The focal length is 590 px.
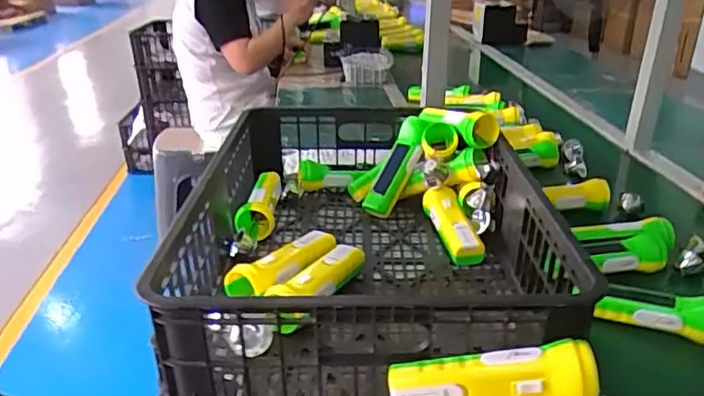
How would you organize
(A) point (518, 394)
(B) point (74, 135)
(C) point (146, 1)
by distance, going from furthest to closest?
(B) point (74, 135)
(C) point (146, 1)
(A) point (518, 394)

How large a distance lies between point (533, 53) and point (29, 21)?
151.9cm

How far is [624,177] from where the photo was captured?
1028mm

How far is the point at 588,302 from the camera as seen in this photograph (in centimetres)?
45.1

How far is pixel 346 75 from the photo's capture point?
1.149 metres

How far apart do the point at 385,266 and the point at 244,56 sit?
0.559 meters

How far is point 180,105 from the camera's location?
4.669 feet

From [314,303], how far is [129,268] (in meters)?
1.491

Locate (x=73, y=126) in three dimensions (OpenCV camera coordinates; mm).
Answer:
(-1130, -287, 2464)

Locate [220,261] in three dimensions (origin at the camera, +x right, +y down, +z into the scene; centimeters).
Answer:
(-15.7, 7.6, 71.2)

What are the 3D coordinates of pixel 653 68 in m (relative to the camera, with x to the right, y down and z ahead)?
(0.489, -0.209, 0.964)

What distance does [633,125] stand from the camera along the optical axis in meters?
0.977

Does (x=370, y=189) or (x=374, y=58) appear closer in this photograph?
(x=370, y=189)

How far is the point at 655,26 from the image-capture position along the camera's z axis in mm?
944

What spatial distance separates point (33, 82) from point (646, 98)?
229.7cm

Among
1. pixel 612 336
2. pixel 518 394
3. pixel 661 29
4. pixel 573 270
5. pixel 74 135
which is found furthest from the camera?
pixel 74 135

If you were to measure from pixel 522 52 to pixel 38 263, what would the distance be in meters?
1.412

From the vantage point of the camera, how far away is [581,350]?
0.446 metres

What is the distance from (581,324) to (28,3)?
1.910 m

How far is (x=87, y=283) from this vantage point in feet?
6.061

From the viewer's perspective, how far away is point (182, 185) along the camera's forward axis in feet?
4.863

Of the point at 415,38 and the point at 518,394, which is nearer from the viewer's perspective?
the point at 518,394
